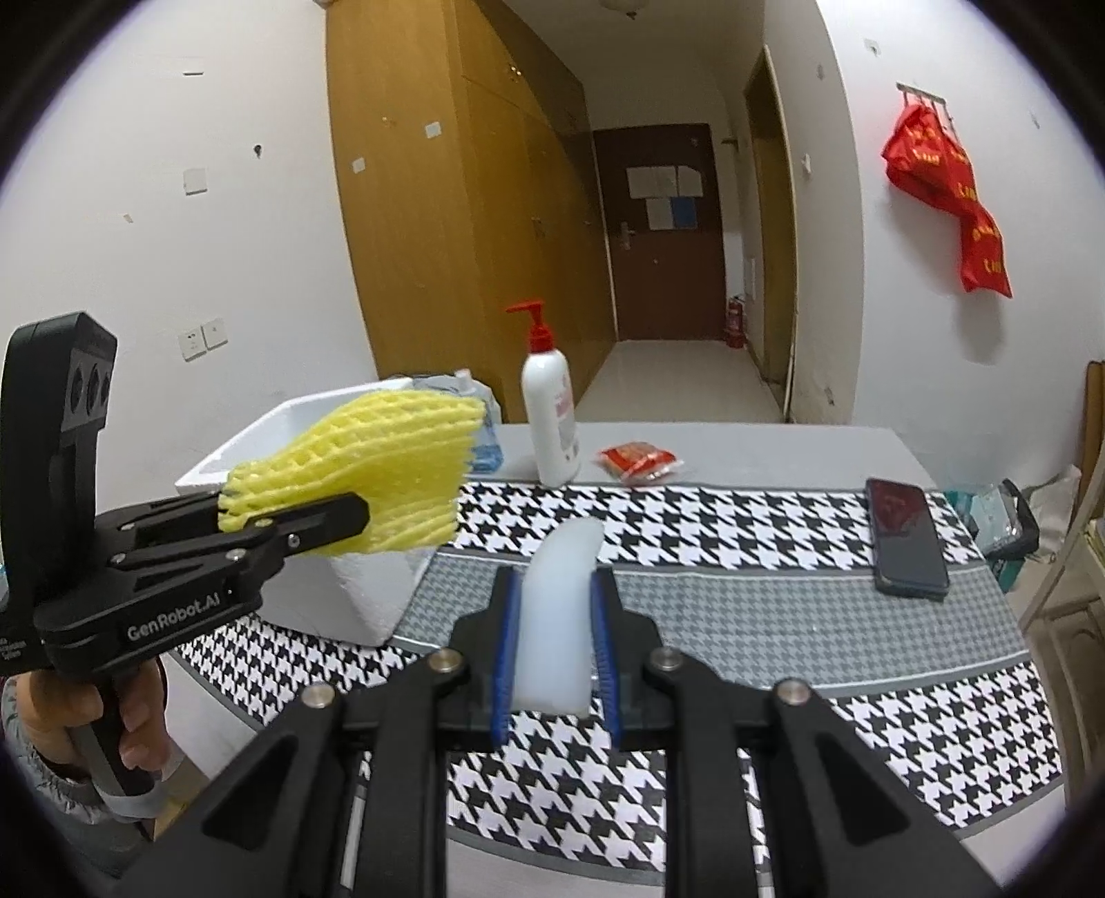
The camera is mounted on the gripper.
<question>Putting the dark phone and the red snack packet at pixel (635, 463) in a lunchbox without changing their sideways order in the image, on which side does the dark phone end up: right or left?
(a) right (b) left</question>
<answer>a</answer>
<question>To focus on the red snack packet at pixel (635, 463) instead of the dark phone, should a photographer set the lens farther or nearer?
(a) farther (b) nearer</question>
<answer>a</answer>
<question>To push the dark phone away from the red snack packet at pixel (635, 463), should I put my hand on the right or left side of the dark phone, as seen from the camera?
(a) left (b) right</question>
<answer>a</answer>
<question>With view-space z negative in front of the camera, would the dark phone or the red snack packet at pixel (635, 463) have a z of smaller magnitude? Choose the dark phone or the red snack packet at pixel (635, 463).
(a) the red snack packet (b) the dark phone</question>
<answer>b</answer>
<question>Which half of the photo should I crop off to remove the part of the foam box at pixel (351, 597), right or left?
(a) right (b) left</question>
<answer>b</answer>
